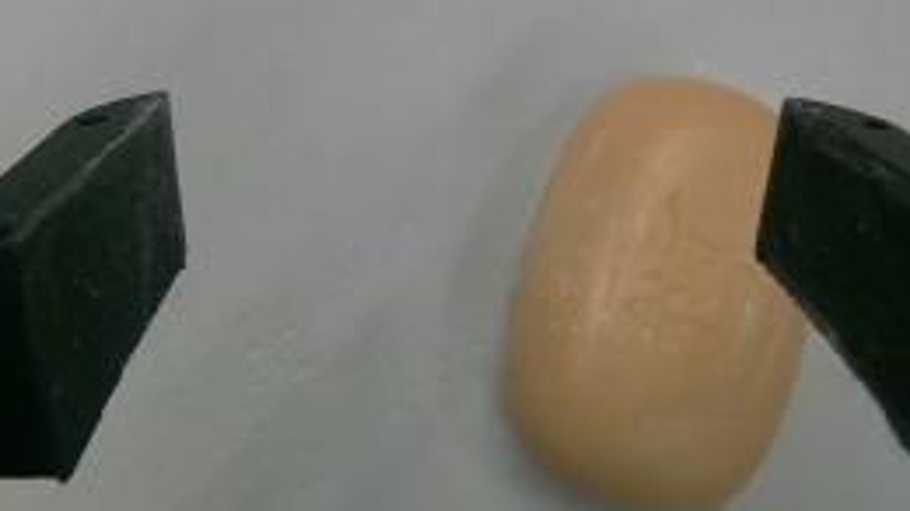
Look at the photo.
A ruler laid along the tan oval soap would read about 0.088 m.
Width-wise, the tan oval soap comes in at 0.055 m.
